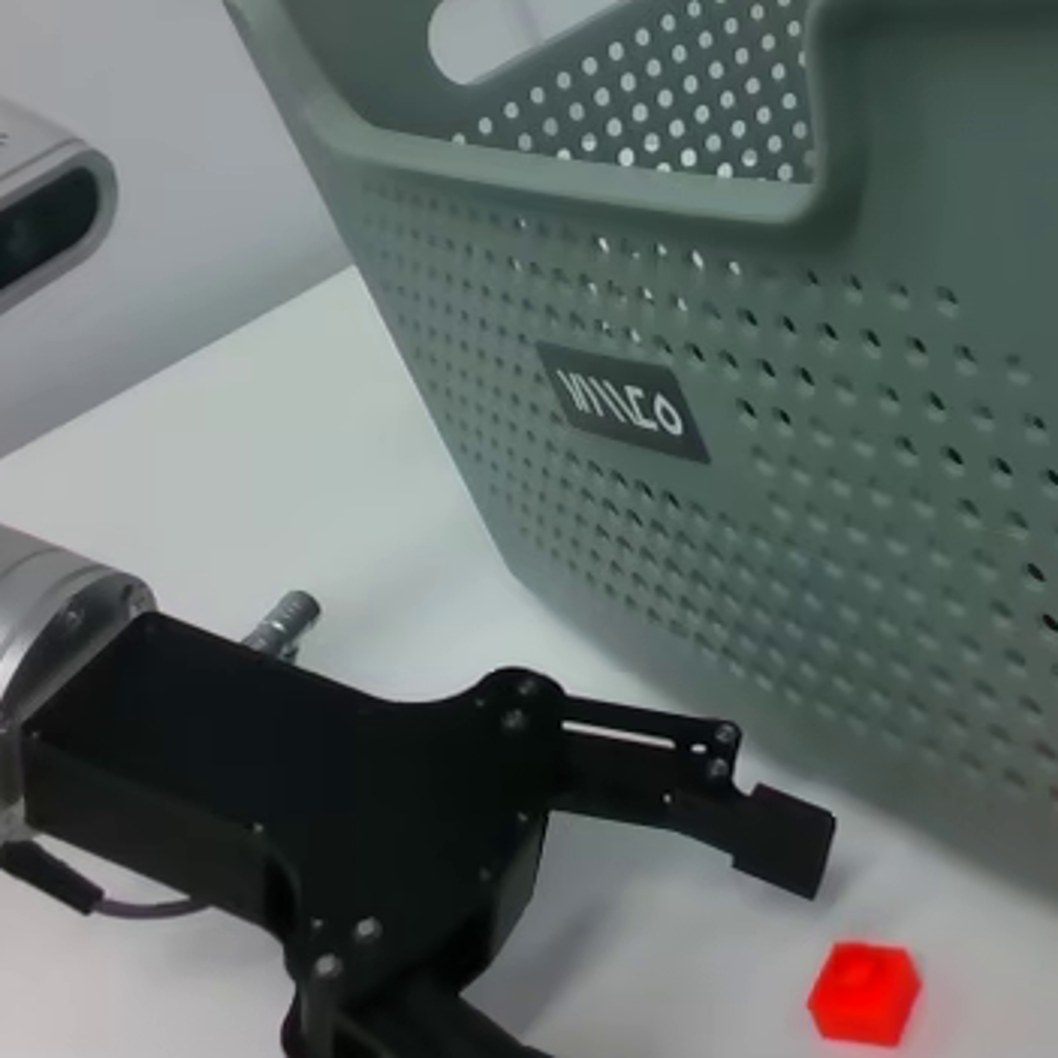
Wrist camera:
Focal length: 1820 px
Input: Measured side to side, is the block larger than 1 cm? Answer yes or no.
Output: Yes.
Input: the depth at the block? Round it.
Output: I'd estimate 35 cm.
